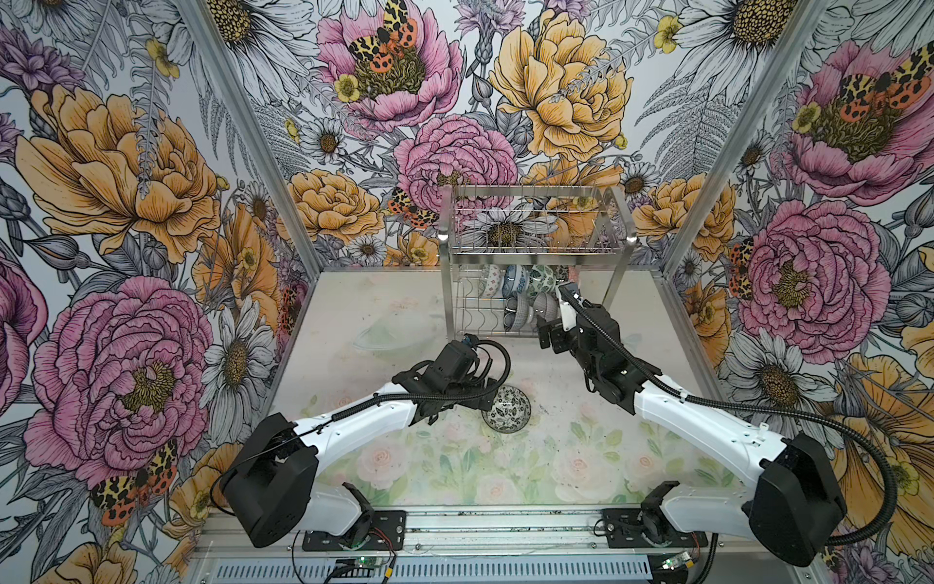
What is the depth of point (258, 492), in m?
0.43
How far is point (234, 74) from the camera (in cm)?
79.9
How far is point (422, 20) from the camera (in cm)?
75.4
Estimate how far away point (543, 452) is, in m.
0.86
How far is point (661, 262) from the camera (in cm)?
126.7
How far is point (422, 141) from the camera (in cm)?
94.1
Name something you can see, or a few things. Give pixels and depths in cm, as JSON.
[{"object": "dark blue floral bowl", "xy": [510, 303], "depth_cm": 106.1}, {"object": "pale green geometric bowl", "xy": [491, 272], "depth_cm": 103.9}, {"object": "blue rose pattern bowl", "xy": [510, 274], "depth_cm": 114.0}, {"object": "green leaf pattern bowl", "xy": [544, 279], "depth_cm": 104.5}, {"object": "green circuit board", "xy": [362, 561], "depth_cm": 71.5}, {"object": "white slotted cable duct", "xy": [221, 571], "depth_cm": 71.0}]
